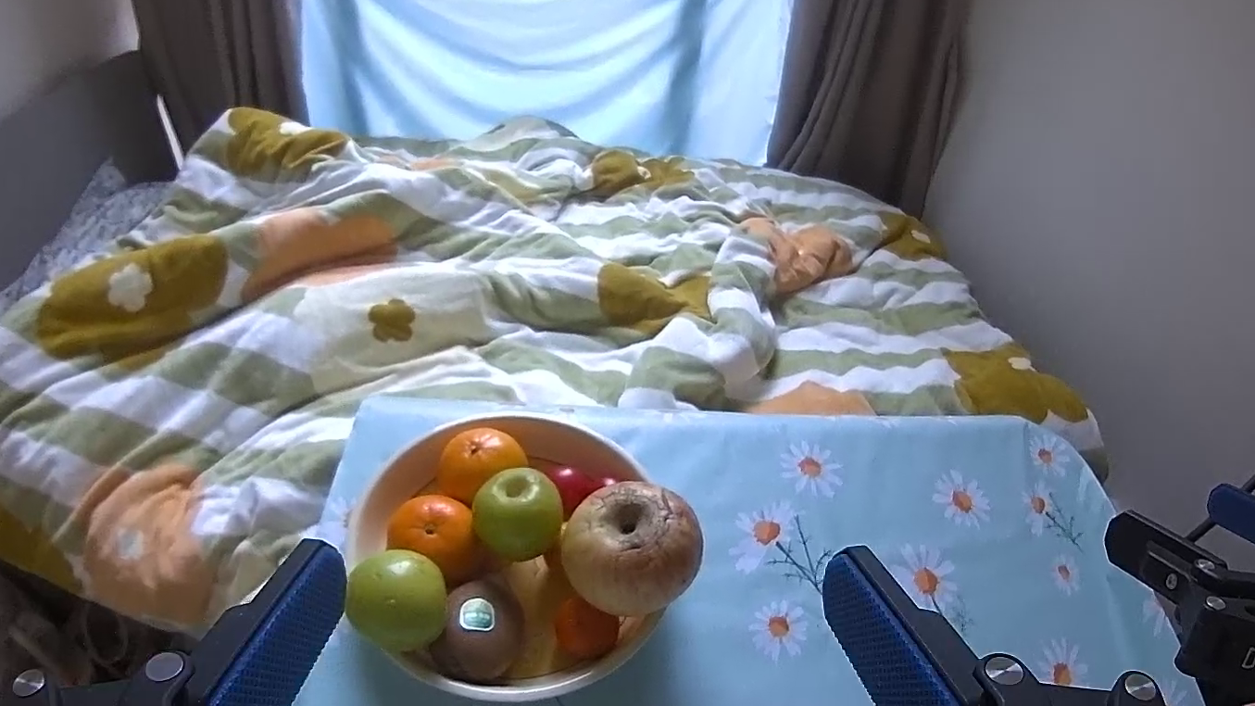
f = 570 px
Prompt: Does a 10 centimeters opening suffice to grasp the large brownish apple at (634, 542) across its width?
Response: yes

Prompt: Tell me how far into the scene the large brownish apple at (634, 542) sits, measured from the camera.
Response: 26.6 centimeters

